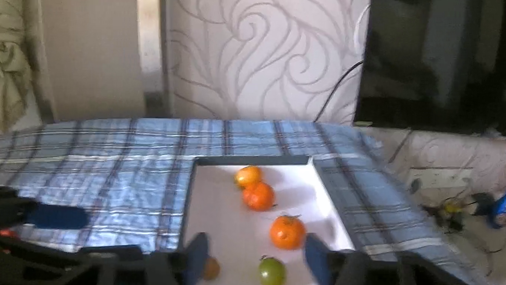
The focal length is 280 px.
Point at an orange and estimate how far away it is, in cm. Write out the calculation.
Position in the image: (250, 174)
Edge pixels: (234, 181), (261, 170)
Size in the image = √((261 - 234)² + (181 - 170)²) = 29 px
Physical size ≈ 3.9 cm
Depth = focal length × physical size / size in the image = 280 × 3.9 / 29 = 37.7 cm
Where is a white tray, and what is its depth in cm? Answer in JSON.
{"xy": [237, 230], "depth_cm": 32.0}
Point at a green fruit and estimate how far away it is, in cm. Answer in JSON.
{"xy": [273, 272], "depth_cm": 24.0}
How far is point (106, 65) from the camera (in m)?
0.557
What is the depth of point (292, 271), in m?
0.269
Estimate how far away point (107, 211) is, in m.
0.338
